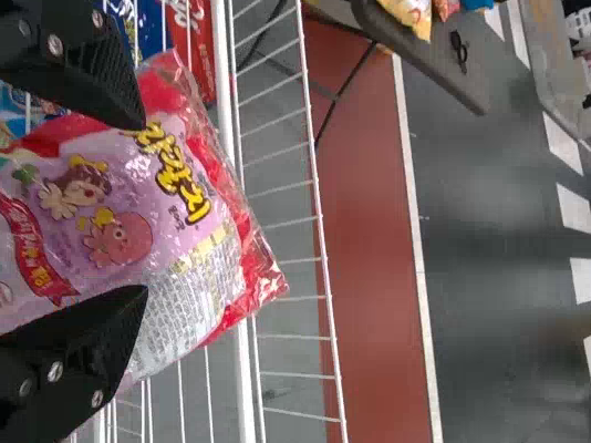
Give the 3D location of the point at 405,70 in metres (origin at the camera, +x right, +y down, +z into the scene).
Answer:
(0.698, -0.960, 2.710)

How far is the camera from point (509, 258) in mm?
3415

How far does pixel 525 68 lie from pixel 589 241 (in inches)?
93.23

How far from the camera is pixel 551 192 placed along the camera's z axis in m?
4.562

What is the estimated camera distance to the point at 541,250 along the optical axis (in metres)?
3.997

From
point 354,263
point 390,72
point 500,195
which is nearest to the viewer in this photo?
point 354,263

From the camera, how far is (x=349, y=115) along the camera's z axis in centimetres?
217.5

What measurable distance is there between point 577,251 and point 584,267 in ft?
0.926

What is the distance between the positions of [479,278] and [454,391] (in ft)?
2.718

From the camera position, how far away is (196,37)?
385mm

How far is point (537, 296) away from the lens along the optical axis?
372.7cm

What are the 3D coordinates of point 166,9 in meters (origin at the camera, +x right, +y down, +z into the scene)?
(-0.114, -0.188, 0.379)

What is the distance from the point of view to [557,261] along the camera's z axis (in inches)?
168.30

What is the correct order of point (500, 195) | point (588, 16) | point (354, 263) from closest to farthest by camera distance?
1. point (354, 263)
2. point (500, 195)
3. point (588, 16)

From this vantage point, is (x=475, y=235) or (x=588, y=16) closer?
(x=475, y=235)

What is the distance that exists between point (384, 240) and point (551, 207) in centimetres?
316.3

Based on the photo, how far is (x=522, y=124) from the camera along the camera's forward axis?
13.965 ft

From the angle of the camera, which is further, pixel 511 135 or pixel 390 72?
pixel 511 135

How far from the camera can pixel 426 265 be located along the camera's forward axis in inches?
98.42

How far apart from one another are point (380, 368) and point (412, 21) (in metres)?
1.557

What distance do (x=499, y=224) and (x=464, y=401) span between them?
145.9 cm

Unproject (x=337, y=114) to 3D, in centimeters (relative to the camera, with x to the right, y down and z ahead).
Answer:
(20.2, -52.1, 209.9)

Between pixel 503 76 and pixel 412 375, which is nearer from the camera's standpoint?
pixel 412 375
